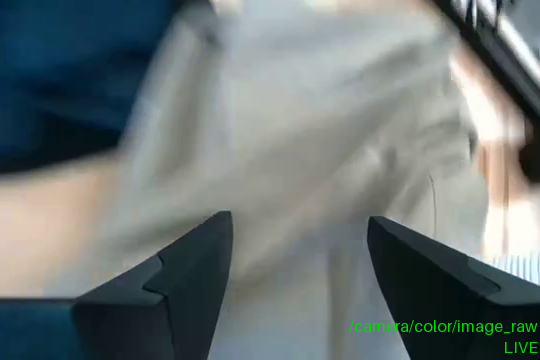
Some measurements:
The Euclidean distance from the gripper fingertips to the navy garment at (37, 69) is 12.0 cm.
